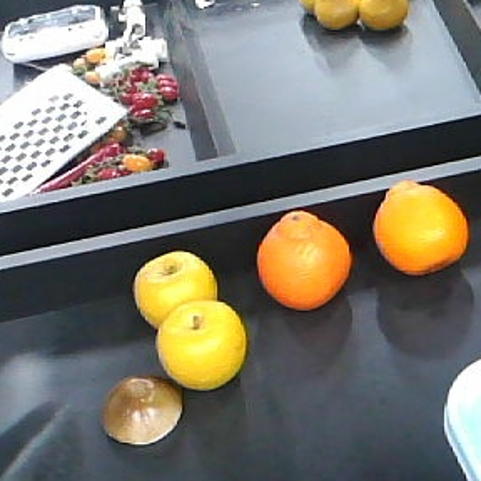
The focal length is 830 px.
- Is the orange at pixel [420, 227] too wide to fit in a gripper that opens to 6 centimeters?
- yes
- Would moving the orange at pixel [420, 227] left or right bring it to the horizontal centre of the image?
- left
